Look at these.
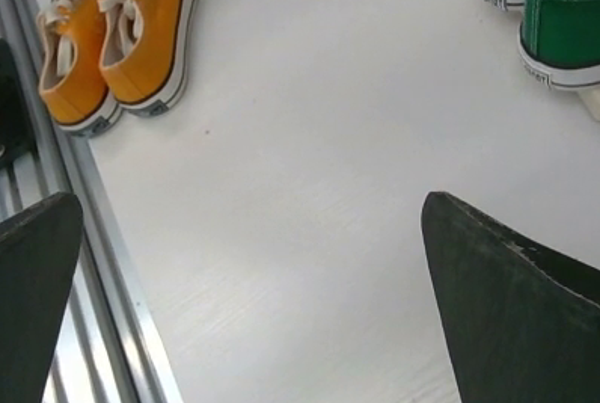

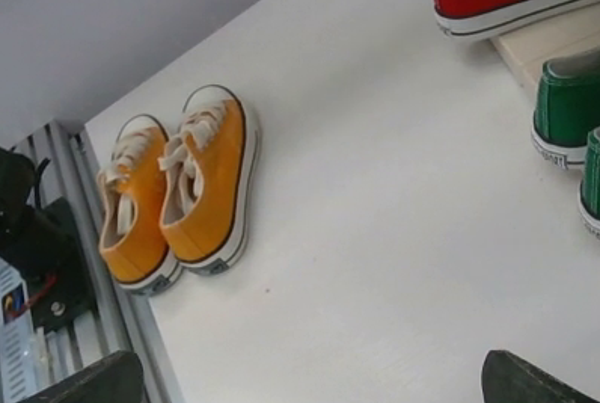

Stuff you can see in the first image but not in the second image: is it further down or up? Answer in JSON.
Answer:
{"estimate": "down"}
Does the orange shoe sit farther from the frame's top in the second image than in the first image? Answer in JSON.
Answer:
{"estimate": "yes"}
